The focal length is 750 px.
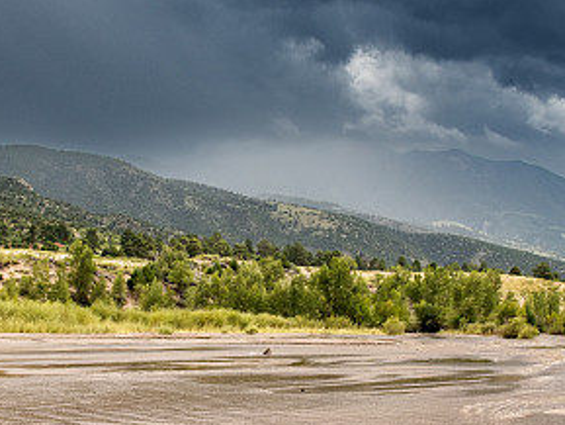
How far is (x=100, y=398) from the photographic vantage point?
1665cm

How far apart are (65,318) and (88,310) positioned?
413 cm

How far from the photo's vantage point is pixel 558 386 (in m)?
22.3

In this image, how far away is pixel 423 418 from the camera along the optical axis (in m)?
14.9

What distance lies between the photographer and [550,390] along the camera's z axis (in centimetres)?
2111

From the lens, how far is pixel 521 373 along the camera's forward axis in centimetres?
2733

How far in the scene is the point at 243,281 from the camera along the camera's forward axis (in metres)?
78.9

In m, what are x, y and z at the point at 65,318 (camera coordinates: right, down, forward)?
(-15.61, 7.75, 53.19)

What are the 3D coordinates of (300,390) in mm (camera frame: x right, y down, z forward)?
(448, 4697, 19302)

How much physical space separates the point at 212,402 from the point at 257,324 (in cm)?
5042

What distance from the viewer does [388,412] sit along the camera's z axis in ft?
51.0

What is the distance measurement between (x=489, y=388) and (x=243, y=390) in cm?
725

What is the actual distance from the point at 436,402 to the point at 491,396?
7.51ft

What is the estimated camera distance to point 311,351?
3988cm

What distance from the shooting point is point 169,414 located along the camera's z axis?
14.5m

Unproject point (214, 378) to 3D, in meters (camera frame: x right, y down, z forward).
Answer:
(-2.04, 5.00, 21.95)
